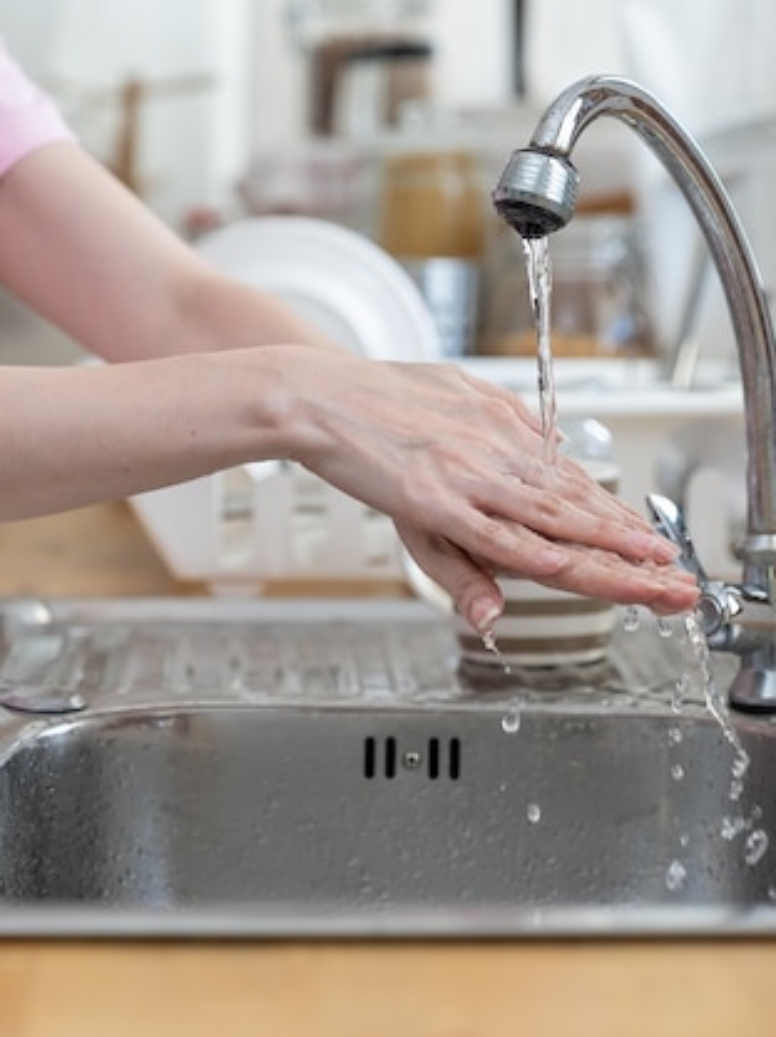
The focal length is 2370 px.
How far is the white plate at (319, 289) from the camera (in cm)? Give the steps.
Endpoints: (227, 225), (440, 360)
Real size ≈ 20.1 cm
Apparent size = √((440 - 227)² + (360 - 225)²) = 252 px
Distance from the camera = focal length · real size / apparent size = 2370 · 20.1 / 252 = 189.0 cm
